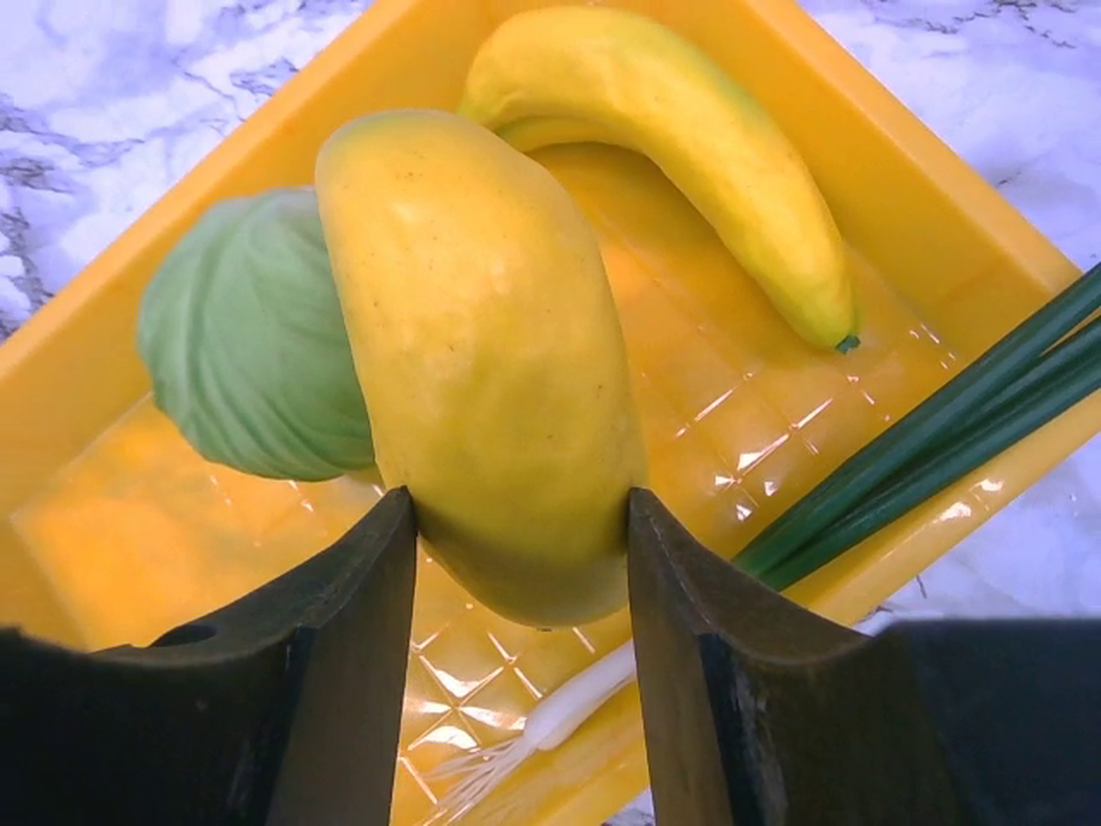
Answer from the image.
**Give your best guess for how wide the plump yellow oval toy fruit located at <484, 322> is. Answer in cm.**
I'd say 5.1cm.

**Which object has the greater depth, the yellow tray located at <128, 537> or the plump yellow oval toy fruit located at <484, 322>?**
My answer is the yellow tray.

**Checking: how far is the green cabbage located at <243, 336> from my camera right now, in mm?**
Looks like 196mm.

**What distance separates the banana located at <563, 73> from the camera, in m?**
It's 0.208m away.

